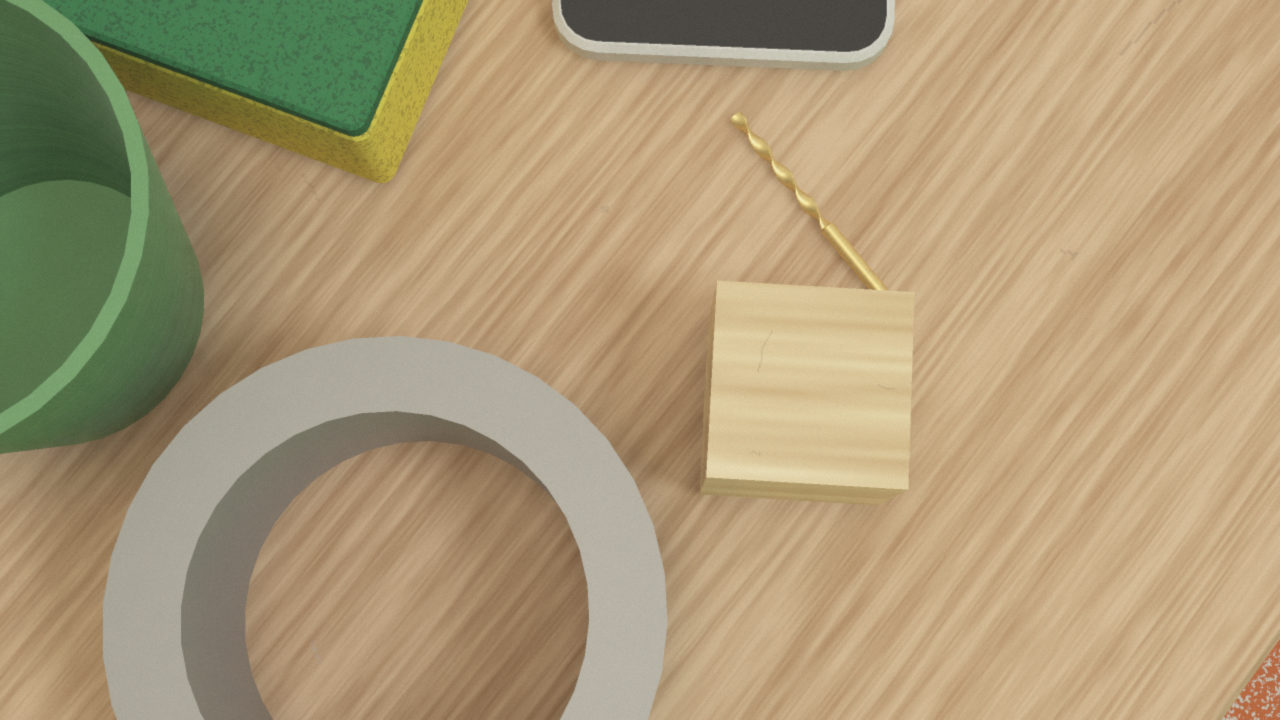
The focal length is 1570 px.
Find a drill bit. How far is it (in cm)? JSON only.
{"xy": [811, 208], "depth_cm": 35.1}
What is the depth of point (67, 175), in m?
0.349
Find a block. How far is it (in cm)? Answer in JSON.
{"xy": [807, 393], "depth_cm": 30.7}
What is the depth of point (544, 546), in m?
0.341
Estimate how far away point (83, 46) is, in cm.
27.3
